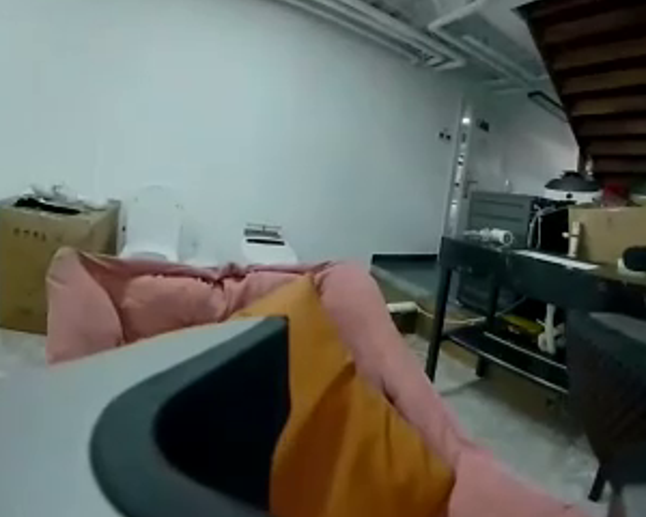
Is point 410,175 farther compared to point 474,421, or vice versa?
point 410,175

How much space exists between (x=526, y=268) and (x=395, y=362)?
0.810 meters

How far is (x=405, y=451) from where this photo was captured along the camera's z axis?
51.6 centimetres

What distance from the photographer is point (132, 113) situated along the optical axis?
7.419 ft

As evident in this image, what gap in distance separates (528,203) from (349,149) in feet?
5.869

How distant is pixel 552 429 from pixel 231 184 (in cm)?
268.4

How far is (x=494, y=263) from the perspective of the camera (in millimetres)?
1278

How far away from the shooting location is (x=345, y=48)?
8.798ft

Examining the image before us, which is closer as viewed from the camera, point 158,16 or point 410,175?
point 158,16

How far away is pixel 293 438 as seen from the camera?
0.490 meters

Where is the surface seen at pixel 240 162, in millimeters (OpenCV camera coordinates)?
(-696, -745, 2659)

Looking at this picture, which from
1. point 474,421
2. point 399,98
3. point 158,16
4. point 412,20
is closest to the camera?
point 474,421

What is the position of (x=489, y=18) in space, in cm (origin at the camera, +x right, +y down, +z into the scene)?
(127.8, -195.5, 194.1)

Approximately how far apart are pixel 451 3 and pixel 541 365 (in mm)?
2900

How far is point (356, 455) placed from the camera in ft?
1.645

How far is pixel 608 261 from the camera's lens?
3.854ft

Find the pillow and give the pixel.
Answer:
(349, 477)

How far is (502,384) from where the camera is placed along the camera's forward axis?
5.786 ft
